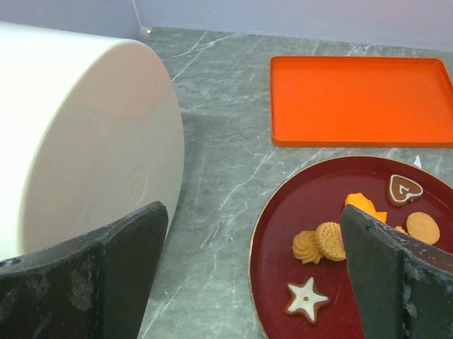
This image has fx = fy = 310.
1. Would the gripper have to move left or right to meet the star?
Right.
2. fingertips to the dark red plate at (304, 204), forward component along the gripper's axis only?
14.3 centimetres.
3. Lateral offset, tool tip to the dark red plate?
5.7 centimetres to the right.
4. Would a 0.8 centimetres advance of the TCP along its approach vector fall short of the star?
Yes.
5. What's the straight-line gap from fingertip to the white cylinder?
11.9 centimetres.
